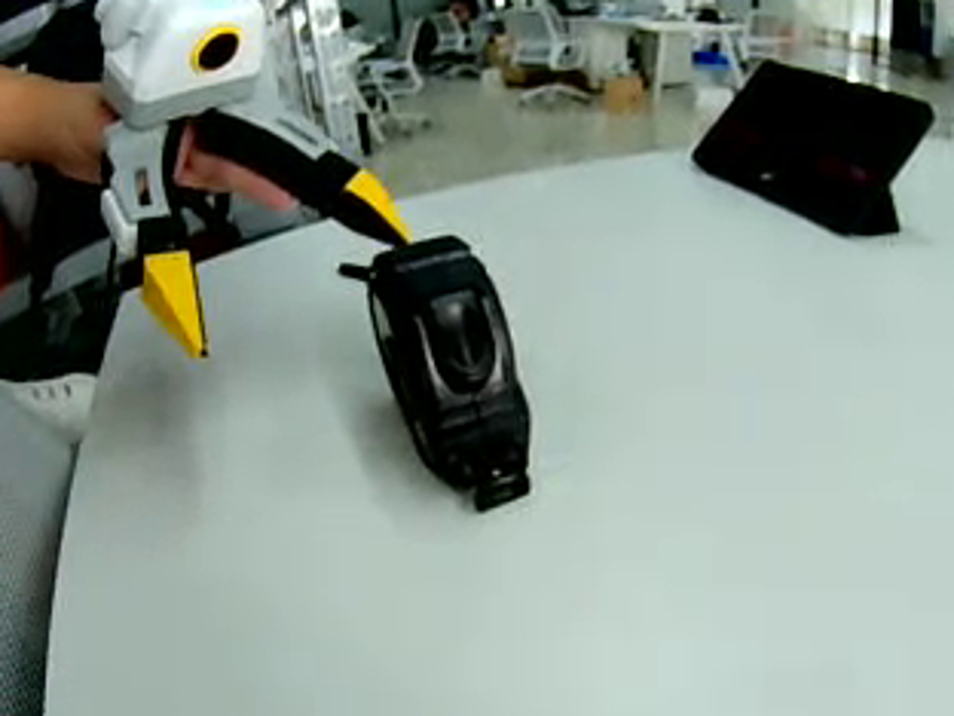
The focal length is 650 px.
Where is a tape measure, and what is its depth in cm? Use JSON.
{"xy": [451, 365], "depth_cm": 23.2}
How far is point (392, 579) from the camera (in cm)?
22.7
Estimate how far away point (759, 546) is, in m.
0.23
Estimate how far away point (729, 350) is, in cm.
32.7
